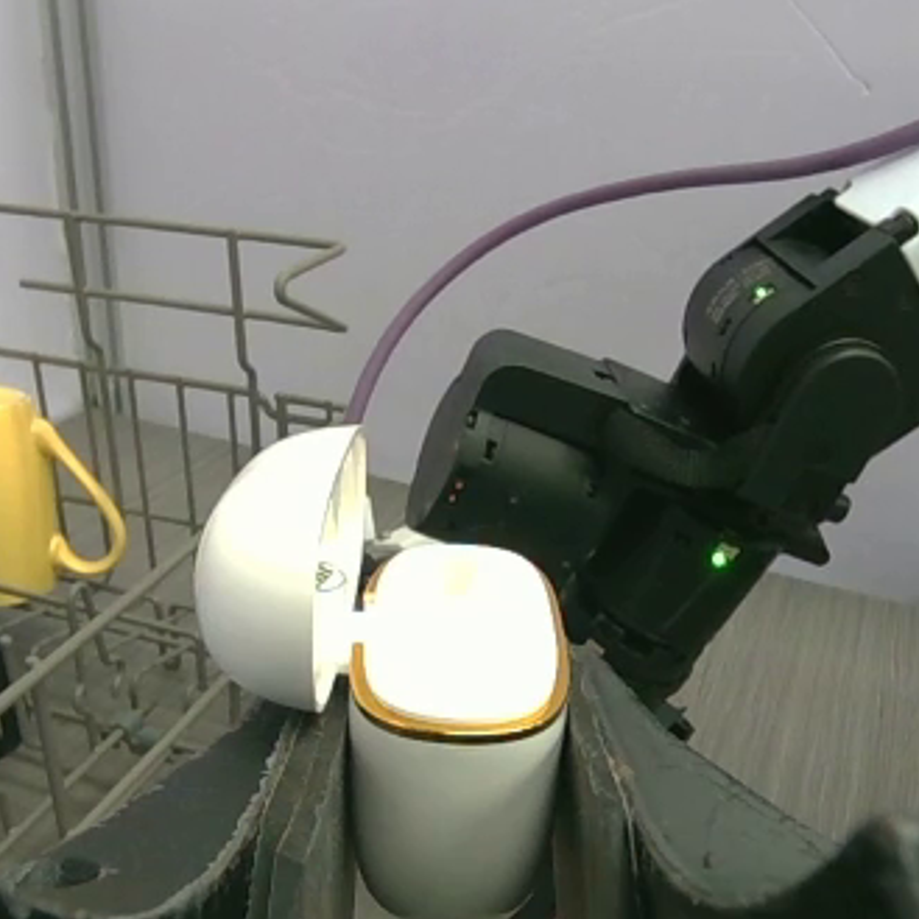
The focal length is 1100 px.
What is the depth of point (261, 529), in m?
0.10
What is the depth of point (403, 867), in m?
0.11
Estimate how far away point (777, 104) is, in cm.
67.1
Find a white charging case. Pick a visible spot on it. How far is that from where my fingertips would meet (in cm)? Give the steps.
Where the fingertips would meet: at (455, 668), depth ≈ 14.9 cm
White charging case: at (456, 660), depth ≈ 11.3 cm
Forward = object depth − fingertip depth = 11.3 − 14.9 = -3.6 cm
Right of the fingertips ≈ 0.1 cm
Down from the fingertips ≈ -0.5 cm
Straight-line distance = √(forward² + right² + down²) = √((-3.6)² + 0.1² + (-0.5)²) = 3.6 cm
